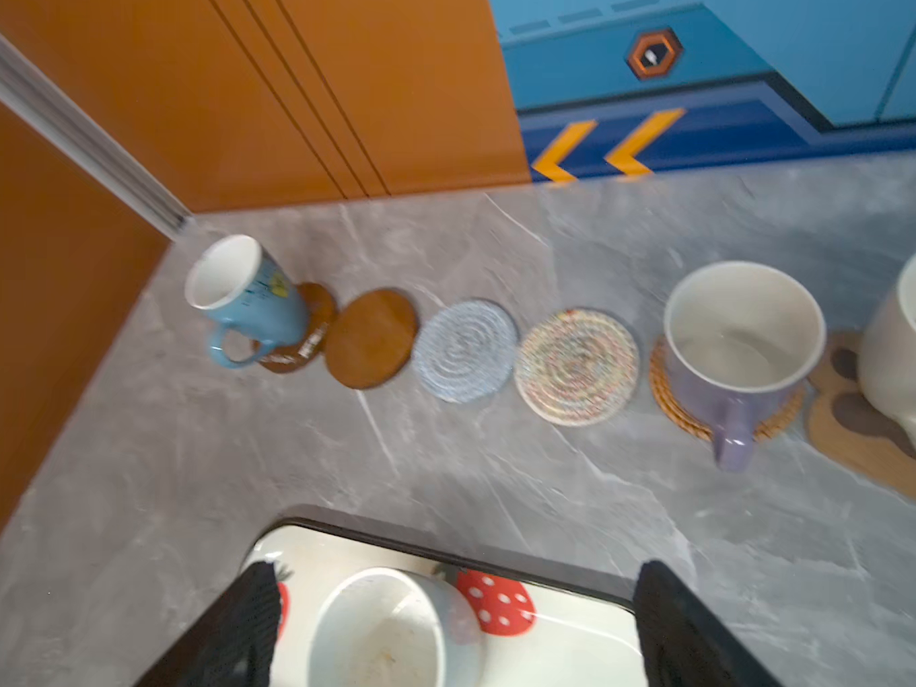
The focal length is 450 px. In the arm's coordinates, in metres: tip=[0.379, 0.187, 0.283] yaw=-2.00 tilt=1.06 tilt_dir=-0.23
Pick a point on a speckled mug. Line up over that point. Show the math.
Speckled mug: at (384, 656)
Going straight down, the gripper lands at: (584, 614)
Offset right in the picture ≈ -0.149 m
Offset up in the picture ≈ -0.023 m
Picture right, in the arm's axes = (cos(yaw), sin(yaw)) = (cos(-2.00), sin(-2.00)) = (-0.416, -0.909)
Picture up, in the arm's axes = (-sin(yaw), cos(yaw)) = (0.909, -0.416)
Move = offset right × picture right + offset up × picture up = -0.149 × (-0.416, -0.909) + (-0.023) × (0.909, -0.416) = (0.041, 0.145) m
New position = tip + move = (0.379, 0.187) + (0.041, 0.145) = (0.420, 0.332) m
Length of the move = √(0.041² + 0.145²) = 0.151 m
Lined up before the move (within 0.02 m)? 0.151 ≥ 0.02, so no
